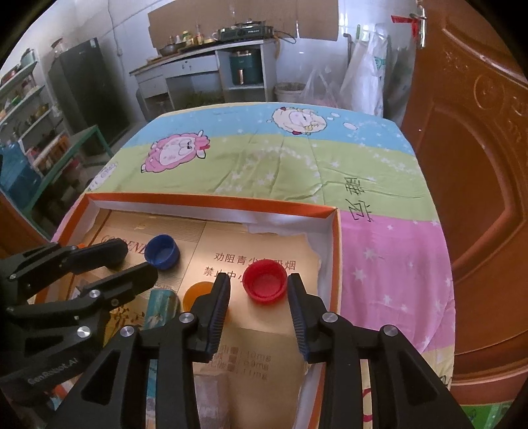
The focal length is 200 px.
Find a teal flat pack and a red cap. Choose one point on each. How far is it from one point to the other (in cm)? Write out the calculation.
Teal flat pack: at (161, 307), depth ≈ 12.2 cm
Red cap: at (265, 280), depth ≈ 14.1 cm
Offset in the image plane ≈ 7.5 cm
Depth offset = 14.1 − 12.2 = 1.9 cm
Distance = √(offset in the image plane² + depth offset²) = √(7.5² + 1.9²) = 7.7 cm
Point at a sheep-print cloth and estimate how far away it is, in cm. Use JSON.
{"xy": [280, 158], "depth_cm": 23.3}
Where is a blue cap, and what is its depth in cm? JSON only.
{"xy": [162, 252], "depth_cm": 16.3}
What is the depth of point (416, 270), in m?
0.138
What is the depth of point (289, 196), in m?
0.198
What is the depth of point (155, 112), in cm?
157.3
